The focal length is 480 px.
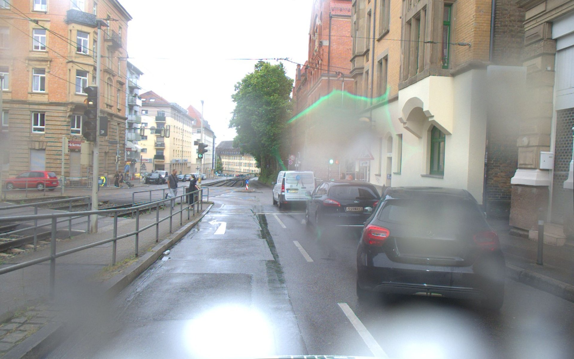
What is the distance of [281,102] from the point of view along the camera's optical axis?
3078 inches

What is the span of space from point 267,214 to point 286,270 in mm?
12313

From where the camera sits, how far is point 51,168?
45541 mm

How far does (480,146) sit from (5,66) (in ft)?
148

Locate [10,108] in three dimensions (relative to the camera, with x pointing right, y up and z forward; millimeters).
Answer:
(-26339, 6062, 45113)

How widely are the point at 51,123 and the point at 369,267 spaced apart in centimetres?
4666

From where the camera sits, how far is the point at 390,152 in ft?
81.4

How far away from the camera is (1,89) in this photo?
149 feet

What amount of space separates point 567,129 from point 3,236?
14.5m

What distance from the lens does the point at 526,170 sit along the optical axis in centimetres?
1175

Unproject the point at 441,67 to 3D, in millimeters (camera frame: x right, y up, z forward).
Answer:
(5017, 3492, 16199)

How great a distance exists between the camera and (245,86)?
7964 cm

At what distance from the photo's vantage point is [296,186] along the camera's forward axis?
23478mm

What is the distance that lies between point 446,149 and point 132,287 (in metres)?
12.9

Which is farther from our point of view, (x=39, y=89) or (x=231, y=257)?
(x=39, y=89)

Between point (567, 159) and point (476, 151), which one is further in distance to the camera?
point (476, 151)

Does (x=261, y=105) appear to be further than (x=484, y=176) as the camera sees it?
Yes

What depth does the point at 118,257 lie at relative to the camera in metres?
8.83

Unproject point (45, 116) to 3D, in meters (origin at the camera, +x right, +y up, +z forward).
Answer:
(-25.60, 5.95, 50.13)

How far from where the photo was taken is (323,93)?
5313 cm

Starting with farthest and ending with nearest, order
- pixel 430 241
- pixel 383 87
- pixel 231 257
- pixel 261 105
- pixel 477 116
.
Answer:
pixel 261 105
pixel 383 87
pixel 477 116
pixel 231 257
pixel 430 241

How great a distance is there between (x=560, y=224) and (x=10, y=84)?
48323 millimetres

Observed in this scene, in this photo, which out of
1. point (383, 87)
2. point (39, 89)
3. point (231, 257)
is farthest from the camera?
point (39, 89)
